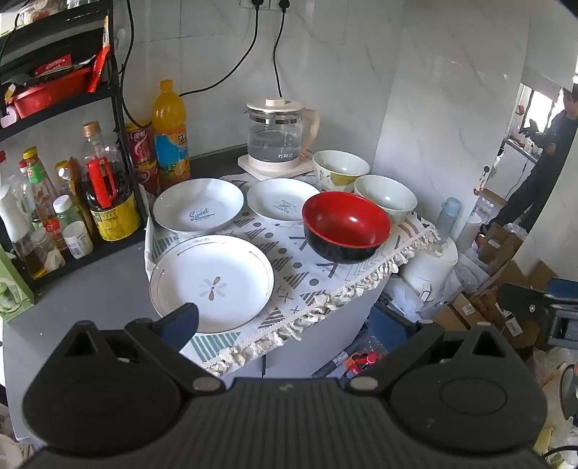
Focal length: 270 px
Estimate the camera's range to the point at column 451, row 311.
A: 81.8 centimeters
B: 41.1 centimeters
A
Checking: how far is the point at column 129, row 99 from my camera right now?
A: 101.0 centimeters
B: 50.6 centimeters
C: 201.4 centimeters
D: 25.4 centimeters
B
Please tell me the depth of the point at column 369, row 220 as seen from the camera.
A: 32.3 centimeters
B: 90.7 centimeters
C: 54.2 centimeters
C
